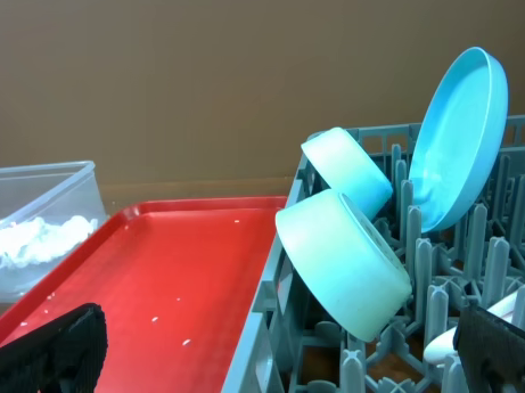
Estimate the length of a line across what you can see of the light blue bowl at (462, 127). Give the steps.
Actual span ≈ 16.1 cm
Edge pixels: (426, 231), (490, 56)
Span in the image = √((490 − 426)² + (231 − 56)²) = 186 px
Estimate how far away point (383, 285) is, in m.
0.236
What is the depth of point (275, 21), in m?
0.560
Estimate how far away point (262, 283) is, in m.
0.248
